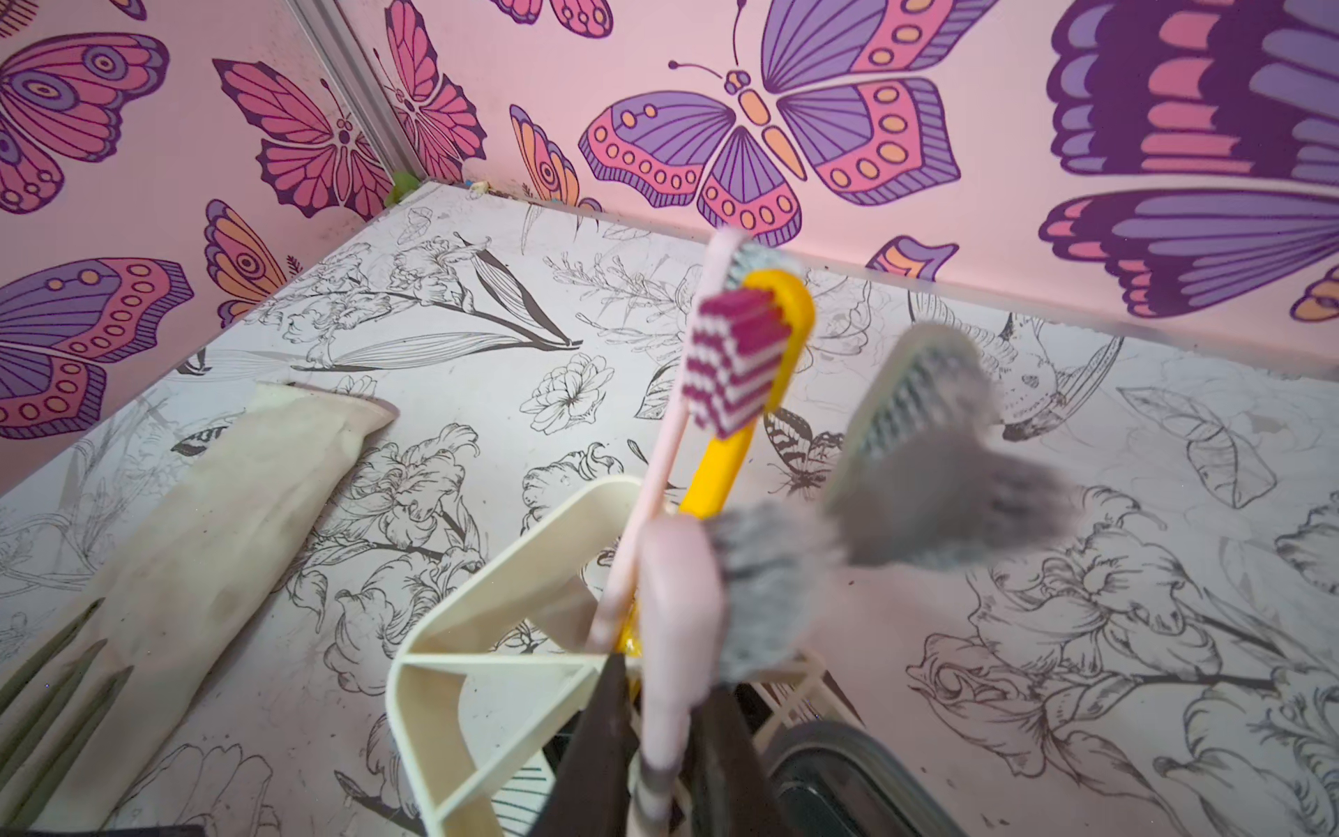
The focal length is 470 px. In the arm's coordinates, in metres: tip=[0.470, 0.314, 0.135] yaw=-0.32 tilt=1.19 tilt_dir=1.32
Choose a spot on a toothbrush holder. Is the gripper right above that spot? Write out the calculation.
Toothbrush holder: at (448, 696)
Where the gripper would land: (660, 678)
Offset right in the image ≈ -0.057 m
Offset up in the image ≈ 0.002 m
Image right, in the arm's axes = (cos(yaw), sin(yaw)) = (cos(-0.32), sin(-0.32)) = (0.949, -0.315)
Image up, in the arm's axes = (-sin(yaw), cos(yaw)) = (0.315, 0.949)
Move = offset right × image right + offset up × image up = -0.057 × (0.949, -0.315) + 0.002 × (0.315, 0.949) = (-0.053, 0.020) m
Target = tip + move = (0.470, 0.314) + (-0.053, 0.020) = (0.417, 0.334) m
Length of the move = √((-0.053)² + 0.020²) = 0.057 m
Lined up (within 0.02 m)? 0.057 ≥ 0.02, so no
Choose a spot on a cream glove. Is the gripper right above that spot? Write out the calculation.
Cream glove: at (217, 508)
Where the gripper would land: (660, 678)
Offset right in the image ≈ -0.301 m
Offset up in the image ≈ 0.124 m
Image right, in the arm's axes = (cos(yaw), sin(yaw)) = (cos(-0.32), sin(-0.32)) = (0.949, -0.315)
Image up, in the arm's axes = (-sin(yaw), cos(yaw)) = (0.315, 0.949)
Move = offset right × image right + offset up × image up = -0.301 × (0.949, -0.315) + 0.124 × (0.315, 0.949) = (-0.247, 0.212) m
Target = tip + move = (0.470, 0.314) + (-0.247, 0.212) = (0.223, 0.526) m
Length of the move = √((-0.247)² + 0.212²) = 0.326 m
Lined up (within 0.02 m)? 0.326 ≥ 0.02, so no
